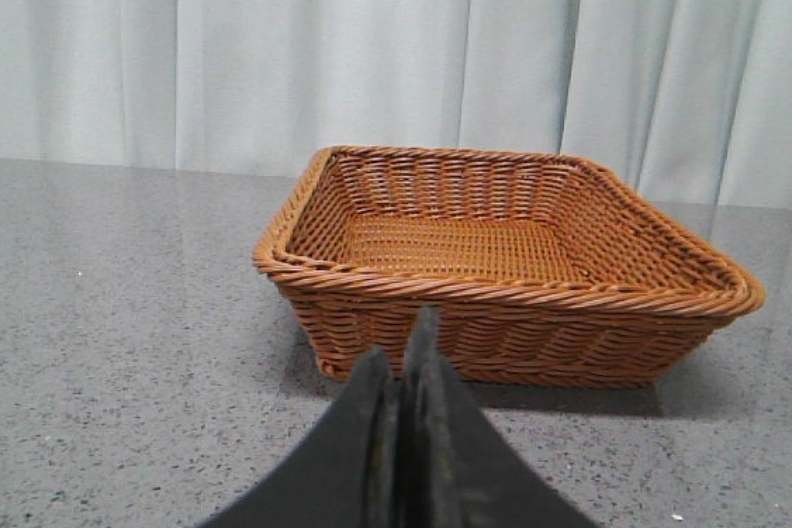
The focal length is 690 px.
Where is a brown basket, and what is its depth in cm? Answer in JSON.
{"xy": [556, 299], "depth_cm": 30.0}
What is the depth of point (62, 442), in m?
0.28
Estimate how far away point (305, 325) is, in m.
0.33
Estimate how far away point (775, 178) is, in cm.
79.5
